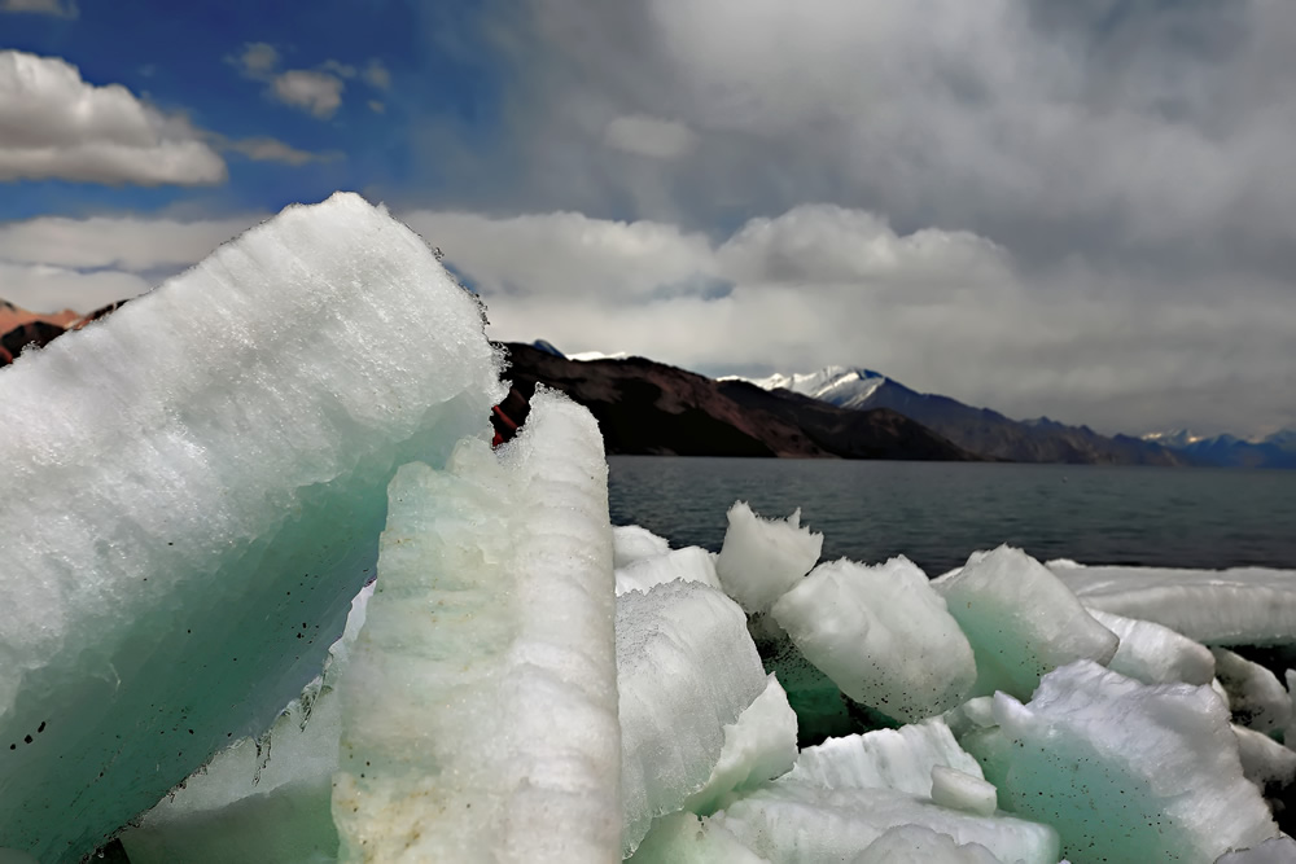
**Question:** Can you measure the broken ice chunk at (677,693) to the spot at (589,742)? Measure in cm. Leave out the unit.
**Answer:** 49.7

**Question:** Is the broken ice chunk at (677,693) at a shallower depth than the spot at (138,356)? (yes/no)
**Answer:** No.

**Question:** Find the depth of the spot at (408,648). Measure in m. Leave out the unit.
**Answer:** 1.475

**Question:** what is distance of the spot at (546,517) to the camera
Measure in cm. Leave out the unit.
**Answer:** 161.5

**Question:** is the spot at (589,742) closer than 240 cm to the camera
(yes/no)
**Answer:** Yes.

